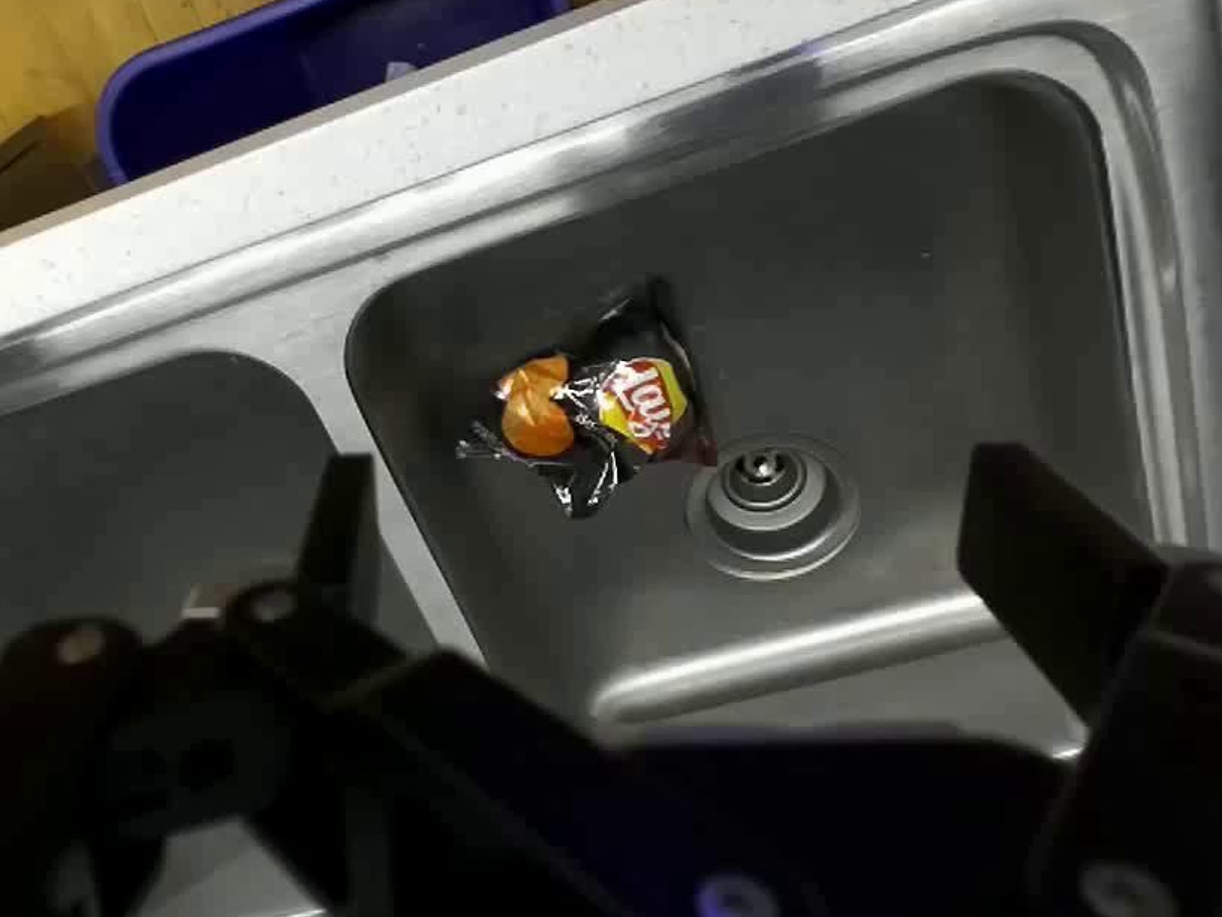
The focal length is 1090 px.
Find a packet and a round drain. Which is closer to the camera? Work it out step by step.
Packet: pixel (590, 414), depth ~ 63.5 cm
Round drain: pixel (776, 501), depth ~ 74.7 cm
Comparison: 63.5 < 74.7
Answer: packet
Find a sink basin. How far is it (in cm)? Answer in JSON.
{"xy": [923, 209], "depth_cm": 61.4}
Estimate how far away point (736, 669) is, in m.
0.777
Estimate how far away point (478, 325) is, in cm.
66.5
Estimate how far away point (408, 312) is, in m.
0.656
